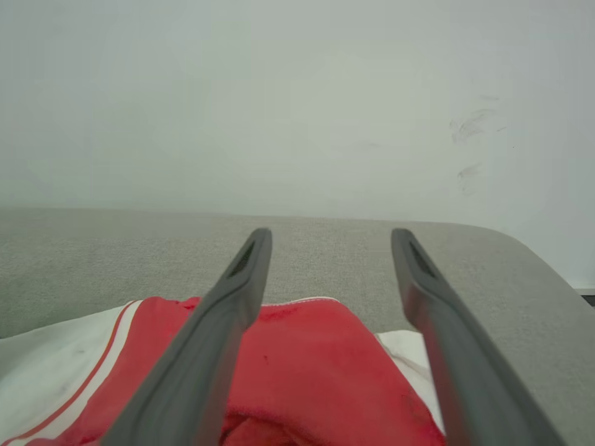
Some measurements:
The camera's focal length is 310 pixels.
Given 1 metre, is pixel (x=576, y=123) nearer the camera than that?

yes

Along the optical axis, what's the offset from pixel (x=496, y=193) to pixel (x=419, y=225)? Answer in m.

-0.158 metres

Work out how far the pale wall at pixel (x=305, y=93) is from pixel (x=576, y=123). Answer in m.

0.538 metres

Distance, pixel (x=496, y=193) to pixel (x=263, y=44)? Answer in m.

0.547 metres

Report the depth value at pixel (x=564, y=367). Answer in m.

0.222 metres

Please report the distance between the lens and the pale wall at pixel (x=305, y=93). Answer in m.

0.544 metres

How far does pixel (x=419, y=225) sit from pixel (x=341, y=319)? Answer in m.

0.286 metres

